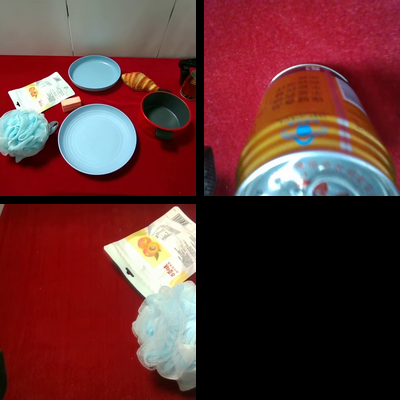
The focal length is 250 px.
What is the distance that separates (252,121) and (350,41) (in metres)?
0.09

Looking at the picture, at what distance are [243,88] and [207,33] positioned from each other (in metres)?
0.04

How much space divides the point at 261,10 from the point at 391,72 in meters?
0.09

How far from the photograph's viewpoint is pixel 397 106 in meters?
0.17

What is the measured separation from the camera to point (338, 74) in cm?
15.4

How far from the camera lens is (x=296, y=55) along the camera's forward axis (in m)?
0.16

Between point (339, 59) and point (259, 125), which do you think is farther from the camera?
point (339, 59)

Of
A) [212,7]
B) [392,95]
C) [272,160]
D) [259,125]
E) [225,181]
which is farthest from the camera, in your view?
[225,181]

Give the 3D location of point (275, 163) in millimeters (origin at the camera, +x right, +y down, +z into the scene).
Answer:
(-8, 20, 78)

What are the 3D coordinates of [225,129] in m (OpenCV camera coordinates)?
(-0.054, 0.022, 0.177)

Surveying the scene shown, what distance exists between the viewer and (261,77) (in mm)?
162

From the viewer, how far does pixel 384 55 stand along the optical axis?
158mm

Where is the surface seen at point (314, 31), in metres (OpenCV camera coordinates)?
(0.008, -0.041, 0.151)

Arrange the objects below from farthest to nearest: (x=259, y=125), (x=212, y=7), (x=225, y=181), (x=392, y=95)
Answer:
(x=225, y=181) → (x=392, y=95) → (x=212, y=7) → (x=259, y=125)

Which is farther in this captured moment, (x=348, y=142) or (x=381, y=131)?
(x=381, y=131)

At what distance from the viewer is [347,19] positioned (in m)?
0.15

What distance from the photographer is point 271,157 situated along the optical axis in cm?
7.9

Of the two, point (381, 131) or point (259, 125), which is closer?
point (259, 125)

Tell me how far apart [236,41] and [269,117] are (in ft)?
0.24

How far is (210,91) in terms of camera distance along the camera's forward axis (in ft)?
0.54

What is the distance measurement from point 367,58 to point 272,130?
0.09m

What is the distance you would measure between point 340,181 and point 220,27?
0.12 meters

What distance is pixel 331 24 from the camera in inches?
5.91
